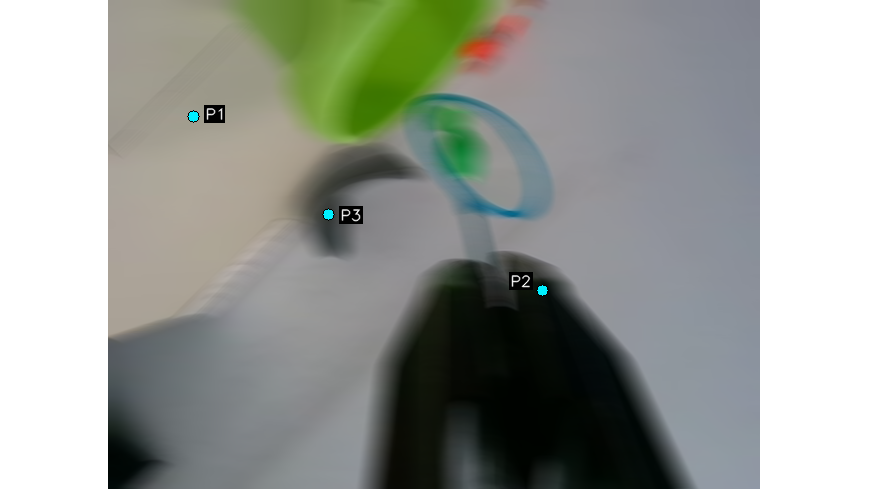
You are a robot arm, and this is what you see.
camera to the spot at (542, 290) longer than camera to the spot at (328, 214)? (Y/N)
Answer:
N
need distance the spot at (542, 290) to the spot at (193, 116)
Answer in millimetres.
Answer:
approx. 244 mm
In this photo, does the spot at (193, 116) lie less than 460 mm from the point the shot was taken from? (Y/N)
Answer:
Y
